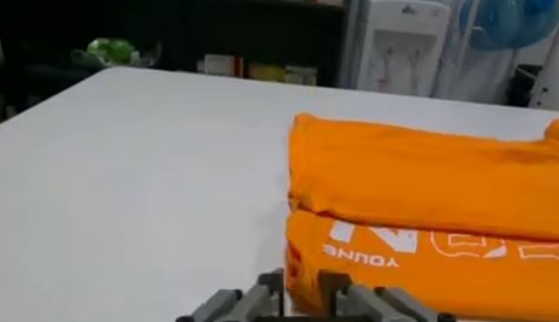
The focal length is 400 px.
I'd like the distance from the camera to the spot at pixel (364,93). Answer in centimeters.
61.6 cm.
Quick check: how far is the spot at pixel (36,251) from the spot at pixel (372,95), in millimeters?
498 mm.
